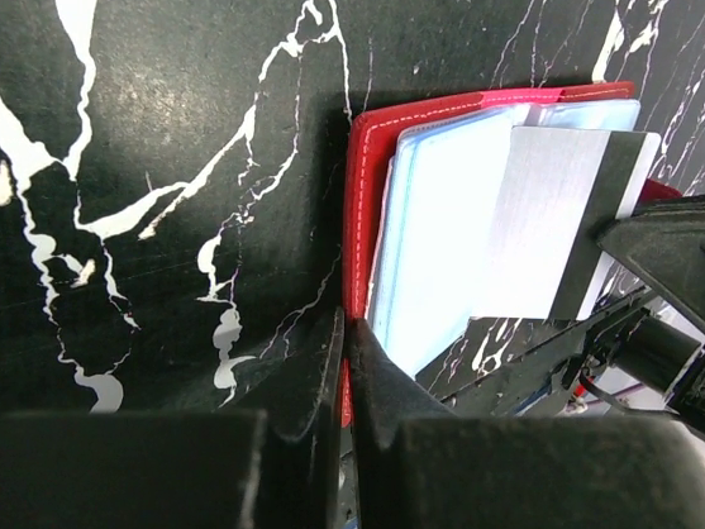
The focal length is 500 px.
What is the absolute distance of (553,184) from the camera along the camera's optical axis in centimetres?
17.7

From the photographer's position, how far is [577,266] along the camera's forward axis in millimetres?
197

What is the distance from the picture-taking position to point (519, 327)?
294 mm

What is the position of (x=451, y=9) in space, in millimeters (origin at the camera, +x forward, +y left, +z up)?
(130, -26, 68)

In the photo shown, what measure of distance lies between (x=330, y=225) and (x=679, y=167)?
0.329 m

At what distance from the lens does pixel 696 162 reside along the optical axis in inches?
15.09

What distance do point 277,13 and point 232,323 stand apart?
7.8 centimetres

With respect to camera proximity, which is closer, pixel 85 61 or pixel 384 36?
pixel 85 61

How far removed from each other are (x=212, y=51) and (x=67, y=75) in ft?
0.086

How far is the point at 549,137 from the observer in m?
0.168

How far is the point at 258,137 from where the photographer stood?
0.364ft

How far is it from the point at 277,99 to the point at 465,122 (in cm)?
5.8

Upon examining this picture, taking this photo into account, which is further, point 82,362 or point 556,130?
point 556,130

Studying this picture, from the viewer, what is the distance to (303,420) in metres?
0.071

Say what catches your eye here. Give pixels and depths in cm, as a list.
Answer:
- worktop (146, 143): 9.5 cm
- card holder (367, 192): 12.8 cm
- grey card (551, 218): 18.4 cm

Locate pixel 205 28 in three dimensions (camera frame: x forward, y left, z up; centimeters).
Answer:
(9.1, 2.7, 4.4)

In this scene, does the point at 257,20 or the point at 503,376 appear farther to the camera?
the point at 503,376

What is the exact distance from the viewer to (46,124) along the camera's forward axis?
0.082 meters
